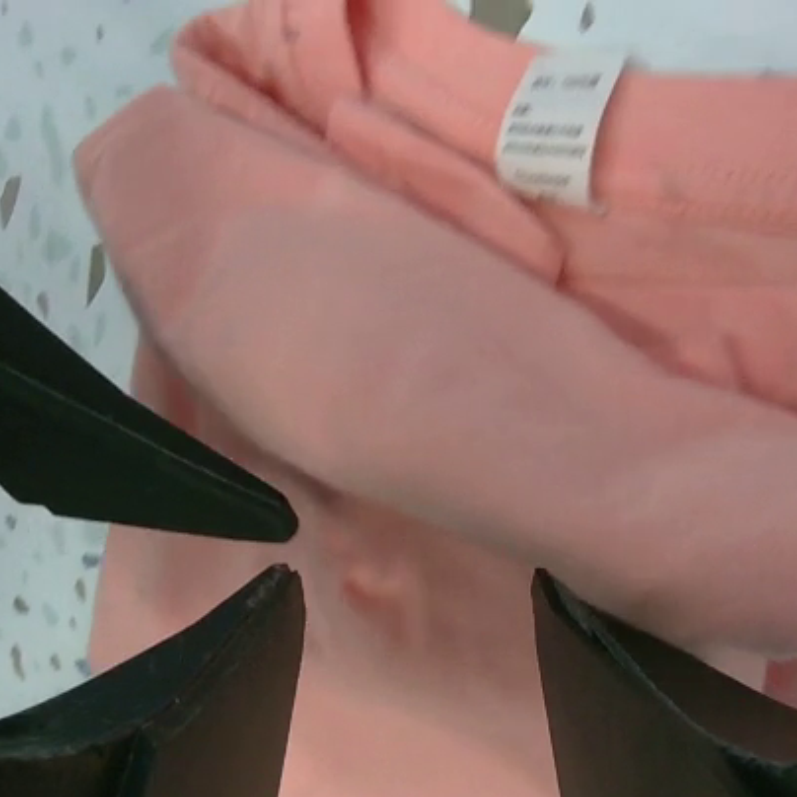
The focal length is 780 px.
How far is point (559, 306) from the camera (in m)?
0.16
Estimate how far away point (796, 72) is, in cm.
14.9
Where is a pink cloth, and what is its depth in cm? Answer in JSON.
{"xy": [732, 399], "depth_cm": 14.2}
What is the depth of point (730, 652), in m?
0.12
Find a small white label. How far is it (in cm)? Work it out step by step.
Location: (549, 133)
Opposite edges: (538, 196), (572, 54)
Size in the image = √((572 − 538)² + (196 − 54)²) = 146 px
Actual size ≈ 3.1 cm
Distance from the camera = focal length × actual size / size in the image = 780 × 3.1 / 146 = 16.6 cm
